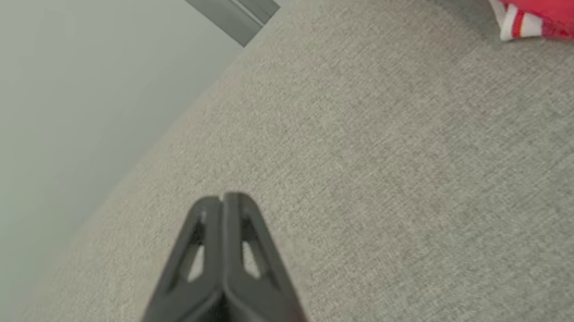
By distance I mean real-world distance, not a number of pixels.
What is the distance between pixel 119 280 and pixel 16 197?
0.56 meters

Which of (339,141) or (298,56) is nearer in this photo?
(339,141)

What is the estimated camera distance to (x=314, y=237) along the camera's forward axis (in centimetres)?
24.1

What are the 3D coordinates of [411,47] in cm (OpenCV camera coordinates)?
(5.8, -5.4, 26.7)

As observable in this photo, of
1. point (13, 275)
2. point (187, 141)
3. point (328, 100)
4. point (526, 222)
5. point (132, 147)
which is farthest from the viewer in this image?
point (13, 275)

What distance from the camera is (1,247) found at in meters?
0.86

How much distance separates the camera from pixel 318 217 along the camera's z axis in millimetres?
247

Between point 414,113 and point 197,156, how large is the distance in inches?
6.86

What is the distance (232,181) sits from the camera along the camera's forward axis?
0.31 m

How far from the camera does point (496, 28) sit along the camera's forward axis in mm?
235

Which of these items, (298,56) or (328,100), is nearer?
(328,100)

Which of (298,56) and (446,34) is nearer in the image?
(446,34)

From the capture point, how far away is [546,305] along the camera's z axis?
0.546 ft

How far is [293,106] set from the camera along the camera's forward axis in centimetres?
31.1

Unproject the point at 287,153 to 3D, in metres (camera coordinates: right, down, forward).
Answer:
(-0.001, -0.004, 0.289)

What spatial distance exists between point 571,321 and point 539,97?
0.08 metres

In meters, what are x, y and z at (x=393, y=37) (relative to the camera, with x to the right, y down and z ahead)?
(0.052, -0.061, 0.279)

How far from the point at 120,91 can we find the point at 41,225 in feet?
0.96

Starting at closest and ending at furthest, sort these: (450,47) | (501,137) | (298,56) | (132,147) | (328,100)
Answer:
(501,137) → (450,47) → (328,100) → (298,56) → (132,147)

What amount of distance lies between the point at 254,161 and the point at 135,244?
117 mm

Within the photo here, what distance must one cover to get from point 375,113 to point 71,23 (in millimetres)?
551

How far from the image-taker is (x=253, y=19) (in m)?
0.73

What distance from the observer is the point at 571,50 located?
0.20 m
